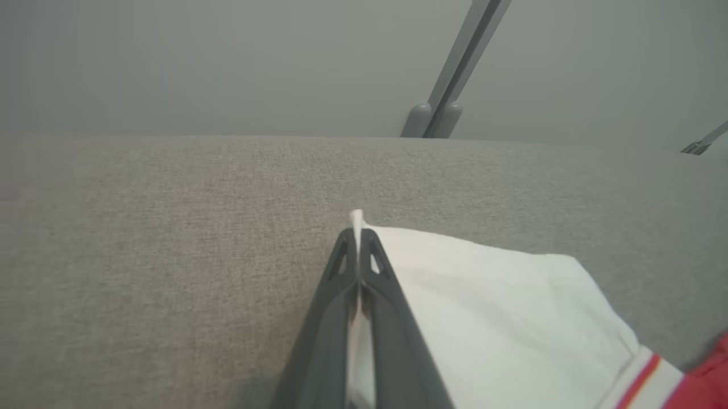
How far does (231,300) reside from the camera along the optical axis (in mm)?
100

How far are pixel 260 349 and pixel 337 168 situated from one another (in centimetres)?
10.5

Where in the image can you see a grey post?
(449, 74)

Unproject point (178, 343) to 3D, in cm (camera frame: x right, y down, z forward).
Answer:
(-6.0, 4.2, 8.7)

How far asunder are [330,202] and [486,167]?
0.440 feet

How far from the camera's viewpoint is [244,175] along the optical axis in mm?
143

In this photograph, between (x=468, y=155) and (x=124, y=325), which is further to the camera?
(x=468, y=155)

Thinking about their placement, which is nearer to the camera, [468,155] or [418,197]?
[418,197]

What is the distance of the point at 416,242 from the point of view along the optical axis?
0.141m

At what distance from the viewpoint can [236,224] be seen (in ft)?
0.397

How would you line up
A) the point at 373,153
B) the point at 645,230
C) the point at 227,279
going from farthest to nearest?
the point at 645,230 > the point at 373,153 > the point at 227,279

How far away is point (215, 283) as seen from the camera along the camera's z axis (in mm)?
102

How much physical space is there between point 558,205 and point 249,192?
210mm

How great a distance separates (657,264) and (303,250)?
242mm

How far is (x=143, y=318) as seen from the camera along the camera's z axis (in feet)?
0.292

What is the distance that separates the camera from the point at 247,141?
6.42 inches

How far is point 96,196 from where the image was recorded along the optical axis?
4.50 inches

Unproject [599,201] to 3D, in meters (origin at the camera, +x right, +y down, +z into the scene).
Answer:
(0.194, -0.011, 0.225)
